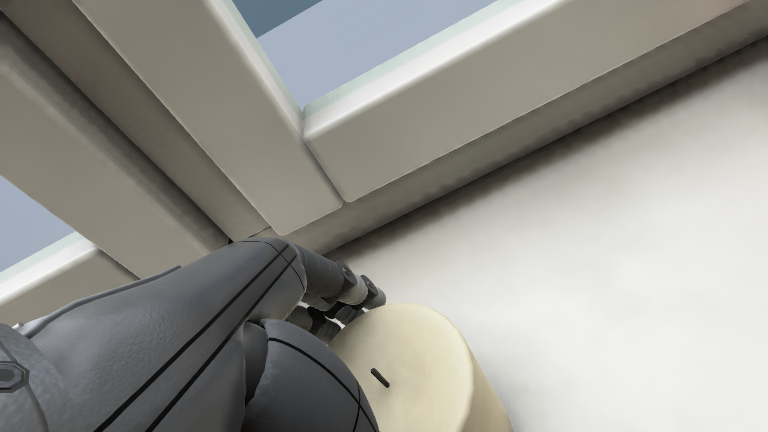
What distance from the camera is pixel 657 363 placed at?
162 millimetres

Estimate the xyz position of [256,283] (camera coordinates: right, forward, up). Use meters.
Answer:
(-0.030, 0.085, -0.016)

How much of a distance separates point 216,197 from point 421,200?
0.524 ft

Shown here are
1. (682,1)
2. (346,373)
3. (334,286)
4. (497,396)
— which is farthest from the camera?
(682,1)

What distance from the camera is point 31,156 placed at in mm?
202

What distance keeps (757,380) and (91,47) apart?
35.4 centimetres

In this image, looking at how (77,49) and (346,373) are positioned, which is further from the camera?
(77,49)

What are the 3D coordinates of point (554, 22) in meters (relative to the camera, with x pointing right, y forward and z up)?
(0.100, 0.214, 0.113)

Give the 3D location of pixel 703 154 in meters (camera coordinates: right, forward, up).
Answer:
(0.200, 0.229, 0.038)

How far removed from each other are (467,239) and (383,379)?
0.148 meters

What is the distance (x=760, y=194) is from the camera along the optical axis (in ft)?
0.642

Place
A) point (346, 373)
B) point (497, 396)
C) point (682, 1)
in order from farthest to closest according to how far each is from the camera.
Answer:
point (682, 1), point (497, 396), point (346, 373)

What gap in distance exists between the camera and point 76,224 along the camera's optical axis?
9.05 inches

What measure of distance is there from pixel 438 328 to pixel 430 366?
1.4 cm

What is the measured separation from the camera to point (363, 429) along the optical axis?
0.255ft

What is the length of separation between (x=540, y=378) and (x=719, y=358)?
72mm

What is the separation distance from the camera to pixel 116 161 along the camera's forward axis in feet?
0.718

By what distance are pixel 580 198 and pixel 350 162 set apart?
156 millimetres

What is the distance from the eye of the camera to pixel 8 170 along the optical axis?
0.670ft

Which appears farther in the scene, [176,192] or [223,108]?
[176,192]

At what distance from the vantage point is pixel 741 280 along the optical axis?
0.561ft

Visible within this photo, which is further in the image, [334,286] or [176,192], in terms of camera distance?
[176,192]

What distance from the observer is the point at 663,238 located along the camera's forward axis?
7.92 inches
